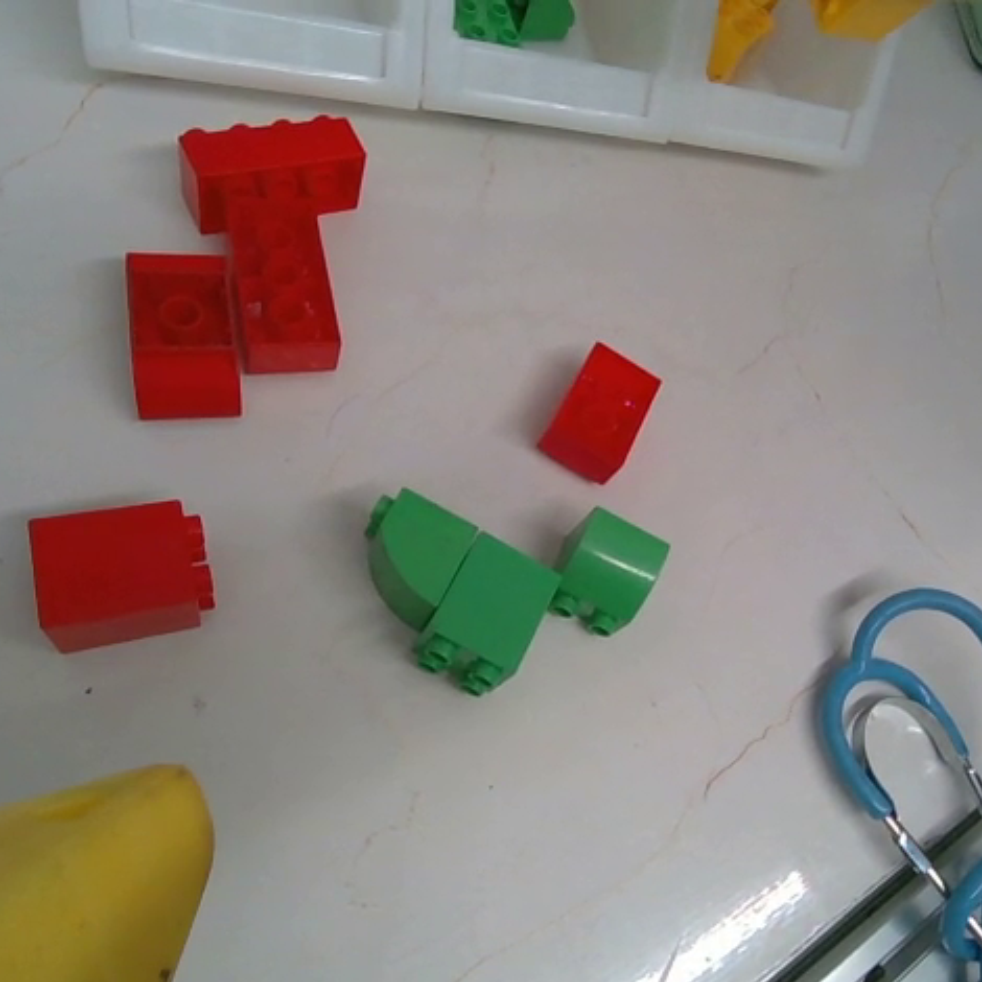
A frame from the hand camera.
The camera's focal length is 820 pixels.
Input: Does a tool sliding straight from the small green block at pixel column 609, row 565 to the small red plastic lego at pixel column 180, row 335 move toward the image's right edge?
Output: no
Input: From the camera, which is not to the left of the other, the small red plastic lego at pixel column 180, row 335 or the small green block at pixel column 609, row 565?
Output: the small green block
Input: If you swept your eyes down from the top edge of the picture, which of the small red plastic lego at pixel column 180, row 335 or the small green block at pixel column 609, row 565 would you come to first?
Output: the small red plastic lego
